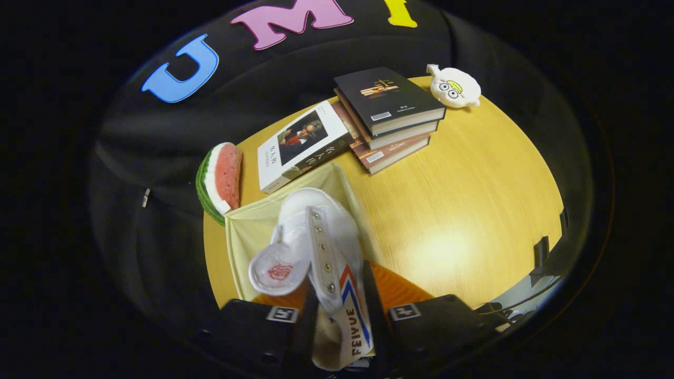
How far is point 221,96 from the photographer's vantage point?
1.293 ft

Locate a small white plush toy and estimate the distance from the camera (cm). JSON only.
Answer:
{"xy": [454, 87], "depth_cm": 30.0}

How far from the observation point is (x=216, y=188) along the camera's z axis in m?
0.36

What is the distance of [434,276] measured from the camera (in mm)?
255

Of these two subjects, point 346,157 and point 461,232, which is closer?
point 461,232

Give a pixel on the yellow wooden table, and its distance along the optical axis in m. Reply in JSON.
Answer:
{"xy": [474, 200], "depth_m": 0.281}

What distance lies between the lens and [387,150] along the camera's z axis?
328mm

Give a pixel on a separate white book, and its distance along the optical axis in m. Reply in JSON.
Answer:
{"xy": [303, 145], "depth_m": 0.363}

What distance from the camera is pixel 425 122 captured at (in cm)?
28.0

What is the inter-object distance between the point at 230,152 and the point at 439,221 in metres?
0.59

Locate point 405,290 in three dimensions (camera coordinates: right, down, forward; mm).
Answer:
(38, 66, 84)

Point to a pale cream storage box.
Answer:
(247,237)

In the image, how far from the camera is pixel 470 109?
35.1 cm

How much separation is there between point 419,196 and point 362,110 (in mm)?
223

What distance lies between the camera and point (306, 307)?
7.3 centimetres

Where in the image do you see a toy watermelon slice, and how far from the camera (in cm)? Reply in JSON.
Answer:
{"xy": [221, 179], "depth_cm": 38.0}

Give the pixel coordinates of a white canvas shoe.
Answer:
(316,252)

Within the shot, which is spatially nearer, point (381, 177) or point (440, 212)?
point (440, 212)

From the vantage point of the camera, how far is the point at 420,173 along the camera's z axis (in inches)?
13.28

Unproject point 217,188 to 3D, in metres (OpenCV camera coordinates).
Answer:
(-0.322, -0.024, 0.361)

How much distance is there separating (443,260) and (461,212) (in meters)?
0.11

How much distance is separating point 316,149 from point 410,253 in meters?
0.30
